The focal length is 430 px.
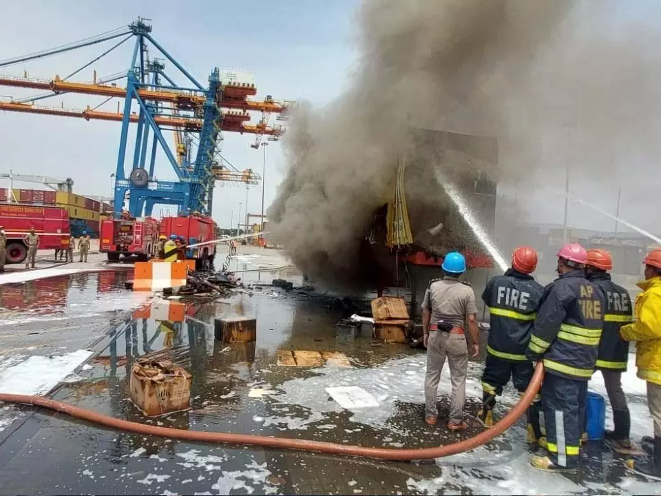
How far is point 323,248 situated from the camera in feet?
35.0

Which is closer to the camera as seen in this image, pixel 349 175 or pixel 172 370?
pixel 172 370

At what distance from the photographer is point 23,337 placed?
6.10 metres

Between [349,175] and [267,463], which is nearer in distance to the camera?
[267,463]

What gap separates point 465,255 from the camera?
8293mm

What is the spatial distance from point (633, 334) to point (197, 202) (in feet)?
120

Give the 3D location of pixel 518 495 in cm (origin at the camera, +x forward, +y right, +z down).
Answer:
(272, 120, 158)

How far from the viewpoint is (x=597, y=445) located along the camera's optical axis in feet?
11.3

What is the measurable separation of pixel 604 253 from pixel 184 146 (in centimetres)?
5847

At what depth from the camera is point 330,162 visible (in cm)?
978

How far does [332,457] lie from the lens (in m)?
3.13

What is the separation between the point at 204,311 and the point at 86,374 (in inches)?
158

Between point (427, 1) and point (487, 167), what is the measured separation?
11.1 ft

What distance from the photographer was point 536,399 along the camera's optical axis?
3.43 metres

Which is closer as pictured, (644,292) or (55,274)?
(644,292)

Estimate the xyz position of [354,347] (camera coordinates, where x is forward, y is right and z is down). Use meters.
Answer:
(6.43, 0.37, 1.49)

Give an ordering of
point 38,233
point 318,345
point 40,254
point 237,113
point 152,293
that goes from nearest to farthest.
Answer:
point 318,345, point 152,293, point 38,233, point 40,254, point 237,113

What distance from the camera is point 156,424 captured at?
3.55m

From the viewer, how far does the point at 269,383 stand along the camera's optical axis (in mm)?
4669

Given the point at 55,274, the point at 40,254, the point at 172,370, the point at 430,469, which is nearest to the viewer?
the point at 430,469

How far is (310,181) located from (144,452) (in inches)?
327

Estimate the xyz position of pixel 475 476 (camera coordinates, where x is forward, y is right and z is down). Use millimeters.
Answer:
(2949, 1002, 1574)

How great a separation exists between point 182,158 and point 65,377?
57.4 m
